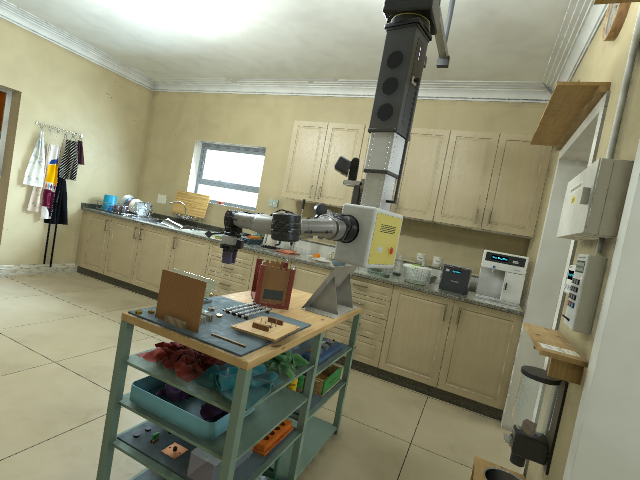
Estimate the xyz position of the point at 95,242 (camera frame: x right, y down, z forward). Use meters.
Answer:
(-2.995, 0.033, 4.865)

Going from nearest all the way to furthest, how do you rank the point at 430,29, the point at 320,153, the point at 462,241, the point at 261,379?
the point at 261,379 < the point at 430,29 < the point at 462,241 < the point at 320,153

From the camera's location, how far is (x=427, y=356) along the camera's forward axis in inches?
122.20

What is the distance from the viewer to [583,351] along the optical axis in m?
1.326

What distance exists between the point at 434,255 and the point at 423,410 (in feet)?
5.282

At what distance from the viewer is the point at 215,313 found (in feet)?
5.182

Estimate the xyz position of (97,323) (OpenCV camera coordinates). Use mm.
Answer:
(-2060, 773, 3375)

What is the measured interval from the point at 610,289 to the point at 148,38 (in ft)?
15.217

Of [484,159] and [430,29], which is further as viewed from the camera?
[484,159]

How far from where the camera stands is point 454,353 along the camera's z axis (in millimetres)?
3019

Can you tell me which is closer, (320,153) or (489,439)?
(489,439)

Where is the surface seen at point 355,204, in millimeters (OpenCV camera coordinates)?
(175, -175, 1793)

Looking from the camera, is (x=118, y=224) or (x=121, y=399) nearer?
(x=121, y=399)

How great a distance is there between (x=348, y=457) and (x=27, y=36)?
5310mm

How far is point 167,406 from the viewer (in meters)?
1.354

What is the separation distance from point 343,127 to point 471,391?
2.826m

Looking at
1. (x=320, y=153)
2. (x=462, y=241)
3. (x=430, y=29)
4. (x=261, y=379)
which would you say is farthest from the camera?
(x=320, y=153)

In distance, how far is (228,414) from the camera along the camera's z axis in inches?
53.32

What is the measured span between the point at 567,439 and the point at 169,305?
1522 mm

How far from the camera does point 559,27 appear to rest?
2541mm

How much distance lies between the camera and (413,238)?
156.20 inches

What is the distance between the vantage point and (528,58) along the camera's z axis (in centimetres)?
300.5

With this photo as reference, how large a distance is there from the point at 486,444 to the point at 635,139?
2.160 m
